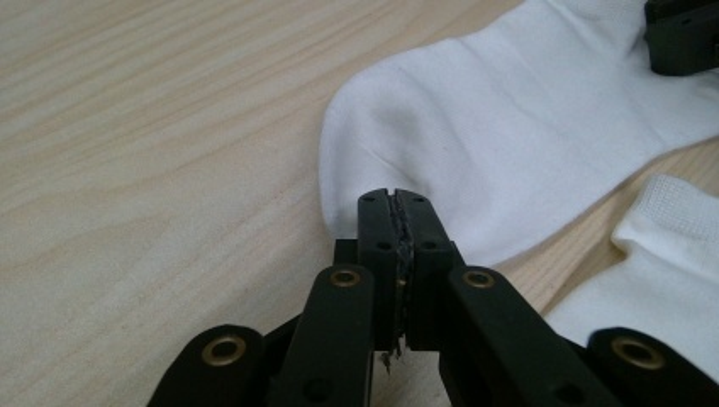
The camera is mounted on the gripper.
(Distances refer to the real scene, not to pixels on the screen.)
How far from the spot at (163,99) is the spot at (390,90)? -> 7.9 centimetres.
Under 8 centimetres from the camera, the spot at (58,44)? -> Nope.
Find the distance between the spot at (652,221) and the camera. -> 12.6 centimetres.
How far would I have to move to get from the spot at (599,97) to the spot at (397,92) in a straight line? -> 9.5 centimetres.
